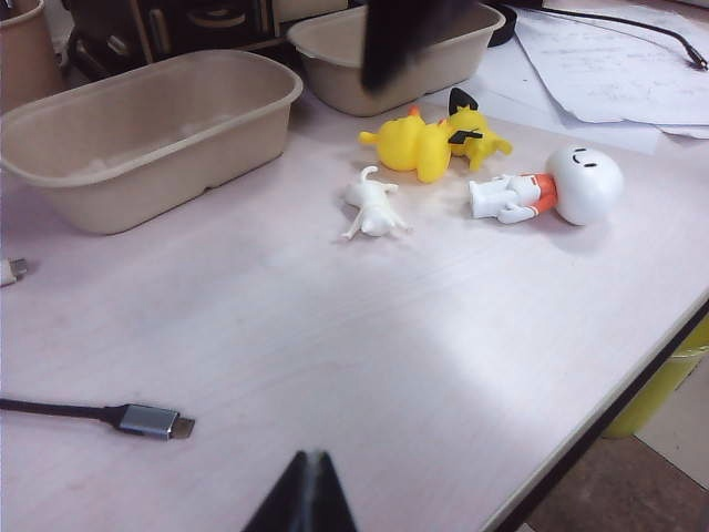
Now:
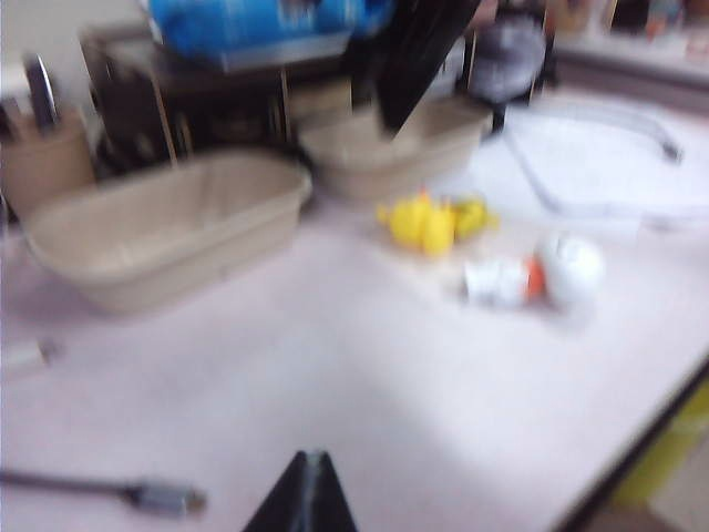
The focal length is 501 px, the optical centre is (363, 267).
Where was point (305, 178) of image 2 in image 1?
[296, 80]
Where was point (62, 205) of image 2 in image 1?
[26, 109]
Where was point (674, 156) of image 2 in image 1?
[697, 65]
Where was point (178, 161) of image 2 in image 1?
[154, 60]
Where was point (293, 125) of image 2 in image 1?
[281, 21]
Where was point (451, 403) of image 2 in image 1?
[453, 325]
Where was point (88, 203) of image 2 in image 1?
[54, 106]
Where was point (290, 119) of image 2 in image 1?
[279, 13]
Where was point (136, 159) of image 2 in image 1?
[111, 64]
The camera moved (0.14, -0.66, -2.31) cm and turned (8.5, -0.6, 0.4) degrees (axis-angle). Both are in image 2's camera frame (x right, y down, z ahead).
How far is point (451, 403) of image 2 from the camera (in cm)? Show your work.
Same point in image 1: (453, 325)
Lens distortion: small
Without the rotation = (453, 325) rotated by (-8.5, 0.6, -0.4) degrees = (462, 402)
Disparity in x = 462 - 451 = 11 px
Pixels from centre = 462 - 363 = 99 px
Depth = (focal length * move right - pixels from centre * move ahead) / disparity = (501 * 0.14 - 99 * (-2.31)) / 11 = (70.14 - (-228.69)) / 11 = 298.83 / 11 = 27.2 cm
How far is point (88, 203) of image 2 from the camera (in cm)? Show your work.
Same point in image 1: (54, 106)
Lens distortion: small
Without the rotation = (54, 106) rotated by (-8.5, 0.6, -0.4) degrees = (71, 188)
Disparity in x = 71 - 88 = -17 px
Pixels from centre = 71 - 363 = -292 px
Depth = (focal length * move right - pixels from centre * move ahead) / disparity = (501 * 0.14 - (-292) * (-2.31)) / (-17) = (70.14 - 674.52) / (-17) = -604.38 / (-17) = 35.6 cm
